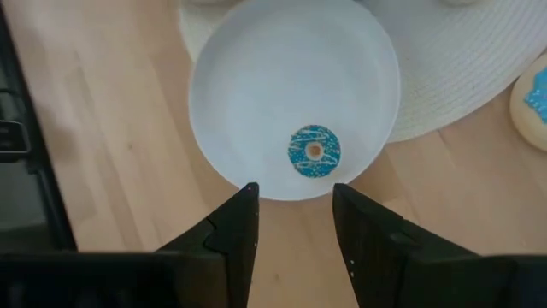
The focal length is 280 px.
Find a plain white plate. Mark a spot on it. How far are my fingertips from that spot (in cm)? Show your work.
Where the fingertips would meet: at (299, 200), depth ≈ 10.9 cm
Plain white plate: at (255, 94), depth ≈ 28.2 cm
Forward = object depth − fingertip depth = 28.2 − 10.9 = 17.3 cm
Right of the fingertips ≈ -2.8 cm
Down from the fingertips ≈ -7.8 cm
Straight-line distance = √(forward² + right² + down²) = √(17.3² + (-2.8)² + (-7.8)²) = 19.2 cm
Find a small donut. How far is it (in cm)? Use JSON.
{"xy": [315, 151], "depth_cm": 24.4}
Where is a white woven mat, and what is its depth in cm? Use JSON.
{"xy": [479, 77], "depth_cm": 23.2}
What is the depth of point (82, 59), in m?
0.351
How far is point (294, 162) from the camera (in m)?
0.249
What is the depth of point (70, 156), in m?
0.350
